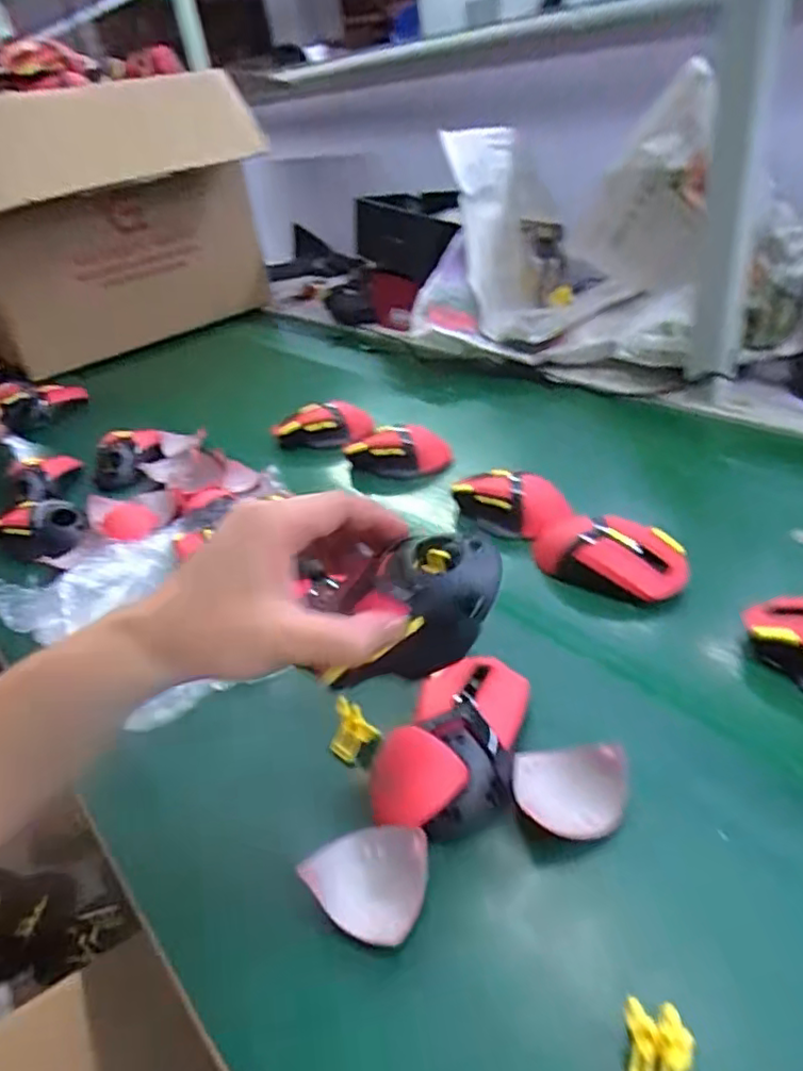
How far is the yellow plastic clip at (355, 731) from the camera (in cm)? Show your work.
Edge pixels: (347, 699), (347, 766)
Real size ≈ 4.3 cm
Apparent size = 766 - 699 = 67 px
Focal length ≈ 670 px
Depth = focal length × real size / apparent size = 670 × 4.3 / 67 = 43.0 cm
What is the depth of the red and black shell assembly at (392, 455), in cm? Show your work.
Edge pixels: (343, 453), (453, 453)
Real size ≈ 12.0 cm
Apparent size = 453 - 343 = 110 px
Depth = focal length × real size / apparent size = 670 × 12.0 / 110 = 73.1 cm
